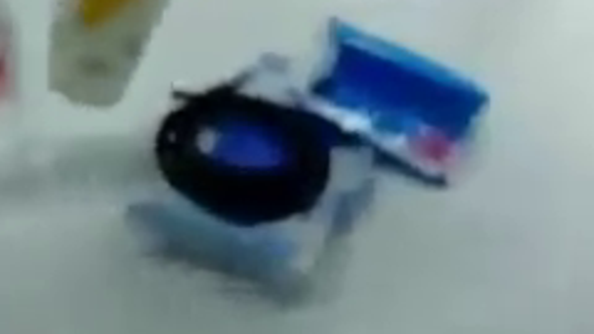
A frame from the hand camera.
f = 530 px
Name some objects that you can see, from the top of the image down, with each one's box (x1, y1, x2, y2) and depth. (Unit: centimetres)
- blue plastic package: [304, 20, 488, 186], 37.3 cm
- black tape roll: [156, 87, 332, 225], 30.4 cm

